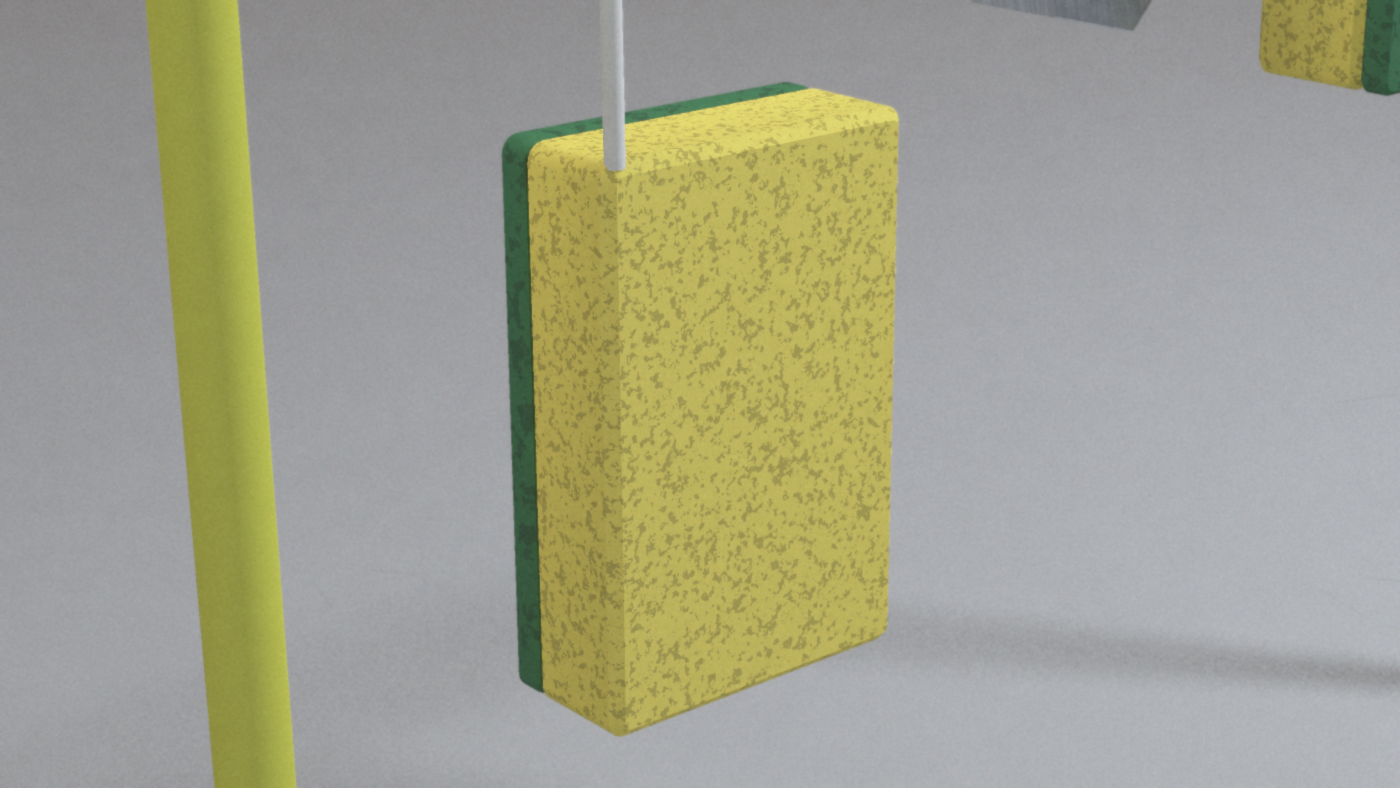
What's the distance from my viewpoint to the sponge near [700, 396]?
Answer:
About 39.6 centimeters
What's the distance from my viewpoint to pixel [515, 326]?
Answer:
About 39.9 centimeters
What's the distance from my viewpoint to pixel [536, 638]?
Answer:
About 41.7 centimeters
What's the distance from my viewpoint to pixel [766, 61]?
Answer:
About 163.1 centimeters
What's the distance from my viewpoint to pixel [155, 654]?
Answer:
About 79.2 centimeters
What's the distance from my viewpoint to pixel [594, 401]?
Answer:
About 38.7 centimeters
